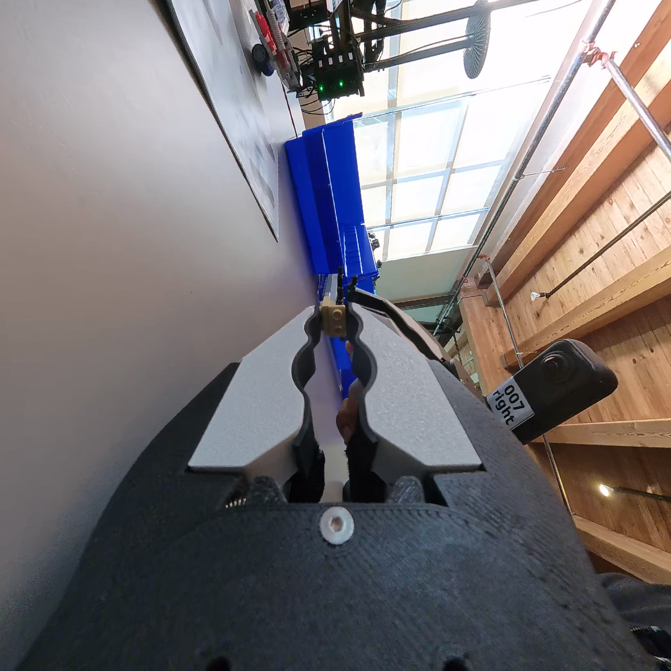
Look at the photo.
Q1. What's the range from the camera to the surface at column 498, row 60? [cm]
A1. 233.6 cm

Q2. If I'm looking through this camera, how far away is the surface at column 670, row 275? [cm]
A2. 209.6 cm

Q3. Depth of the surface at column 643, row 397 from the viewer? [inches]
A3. 108.4 in

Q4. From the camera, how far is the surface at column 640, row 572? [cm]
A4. 272.9 cm

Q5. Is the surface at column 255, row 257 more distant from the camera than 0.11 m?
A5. Yes

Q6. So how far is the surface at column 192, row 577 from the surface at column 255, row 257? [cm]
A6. 18.6 cm

